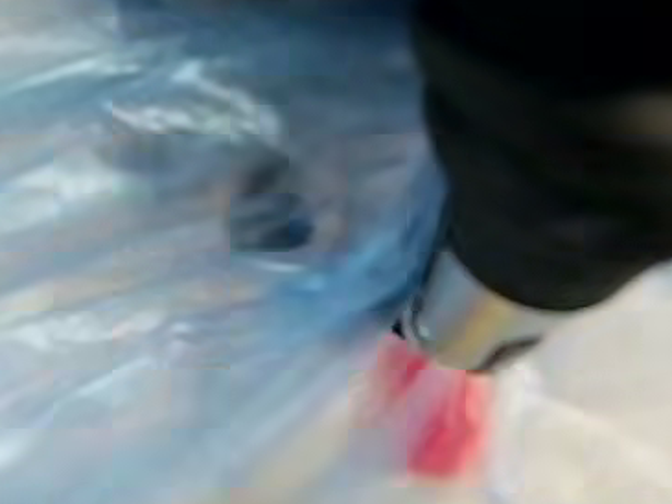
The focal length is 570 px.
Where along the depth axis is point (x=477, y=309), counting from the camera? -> 8.7 cm
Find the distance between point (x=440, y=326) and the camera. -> 9.8 cm
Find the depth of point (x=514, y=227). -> 6.6 cm
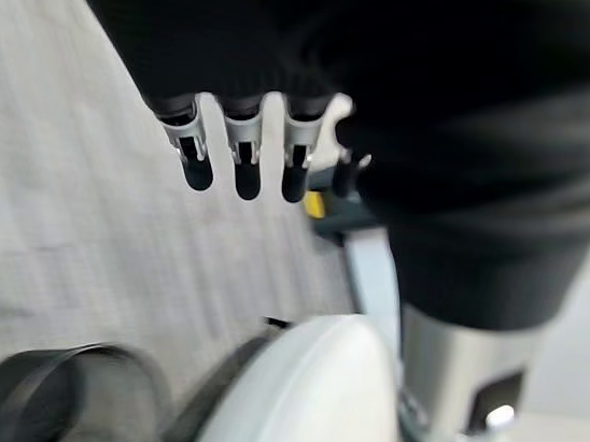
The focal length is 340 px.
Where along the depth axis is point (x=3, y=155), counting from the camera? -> 57.7 cm
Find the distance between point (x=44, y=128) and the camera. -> 64.0 cm
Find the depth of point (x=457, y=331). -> 6.3 cm
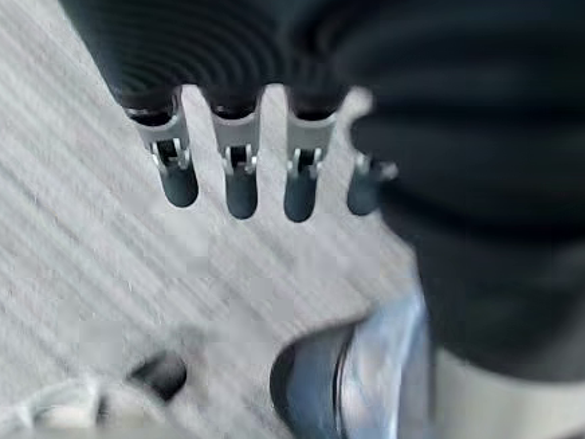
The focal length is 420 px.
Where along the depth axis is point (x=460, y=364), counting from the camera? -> 6.8 cm
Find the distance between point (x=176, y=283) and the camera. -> 59.1 cm
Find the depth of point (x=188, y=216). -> 62.2 cm
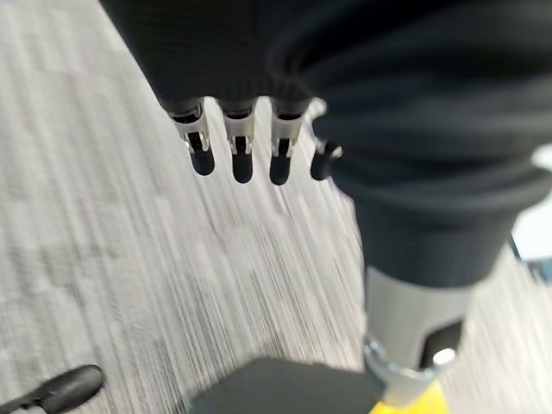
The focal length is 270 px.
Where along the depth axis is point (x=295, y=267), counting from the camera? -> 80.0 cm
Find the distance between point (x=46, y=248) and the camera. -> 50.6 cm
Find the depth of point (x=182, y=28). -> 6.1 cm
